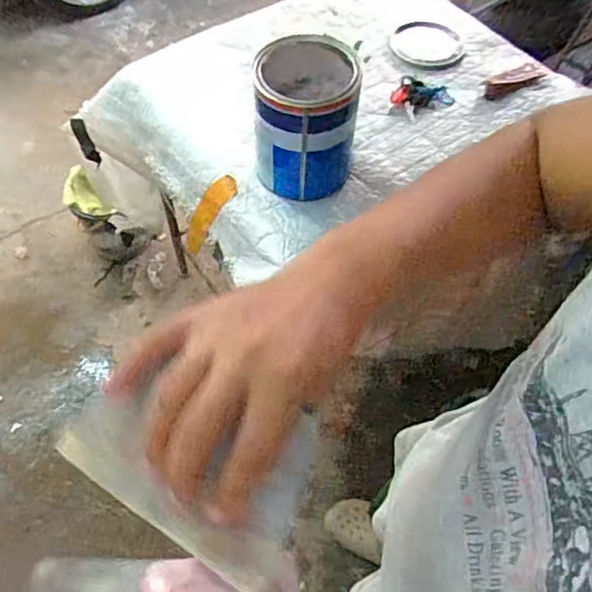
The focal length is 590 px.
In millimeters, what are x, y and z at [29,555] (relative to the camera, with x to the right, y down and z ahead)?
(-662, 644, 1430)

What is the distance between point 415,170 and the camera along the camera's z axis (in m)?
1.050

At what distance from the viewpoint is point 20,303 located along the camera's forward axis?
175.1 centimetres

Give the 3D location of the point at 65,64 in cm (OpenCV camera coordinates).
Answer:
(-95.9, -96.4, 236.9)

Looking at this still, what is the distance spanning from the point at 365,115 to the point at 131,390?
92.2 cm

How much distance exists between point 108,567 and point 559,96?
1.219 metres

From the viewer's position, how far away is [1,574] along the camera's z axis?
1.400 metres

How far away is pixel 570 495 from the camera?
317mm

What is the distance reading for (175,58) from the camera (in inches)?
47.43

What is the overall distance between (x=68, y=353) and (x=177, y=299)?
370mm

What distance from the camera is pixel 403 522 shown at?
1.492 feet

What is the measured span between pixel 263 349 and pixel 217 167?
80.7cm

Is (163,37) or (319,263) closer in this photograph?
(319,263)

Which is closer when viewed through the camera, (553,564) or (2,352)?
(553,564)

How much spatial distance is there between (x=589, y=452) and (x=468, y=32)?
121.3 centimetres

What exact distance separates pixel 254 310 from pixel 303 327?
1.15 inches

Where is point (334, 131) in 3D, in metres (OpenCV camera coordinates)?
(0.058, -0.251, 0.896)

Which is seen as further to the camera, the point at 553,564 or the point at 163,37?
the point at 163,37

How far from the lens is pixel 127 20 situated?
2.593 meters

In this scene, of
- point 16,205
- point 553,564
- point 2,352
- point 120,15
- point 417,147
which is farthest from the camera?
point 120,15

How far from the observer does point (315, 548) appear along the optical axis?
140.0 cm

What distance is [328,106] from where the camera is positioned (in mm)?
851

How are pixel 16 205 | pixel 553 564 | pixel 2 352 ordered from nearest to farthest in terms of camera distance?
pixel 553 564, pixel 2 352, pixel 16 205
